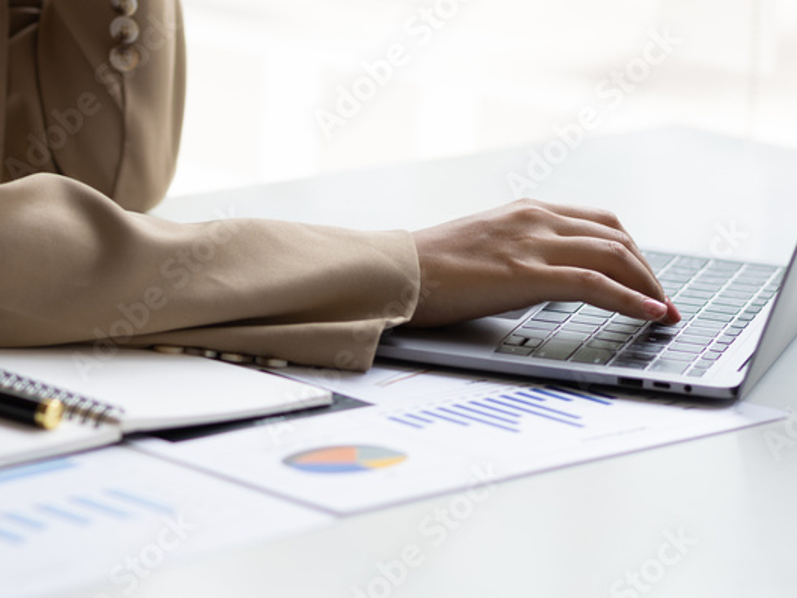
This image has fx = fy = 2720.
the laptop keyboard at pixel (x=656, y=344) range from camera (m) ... 1.46
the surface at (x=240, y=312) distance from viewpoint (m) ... 1.42
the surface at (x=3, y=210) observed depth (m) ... 1.42
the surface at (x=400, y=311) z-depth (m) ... 1.45
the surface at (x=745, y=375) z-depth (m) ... 1.39
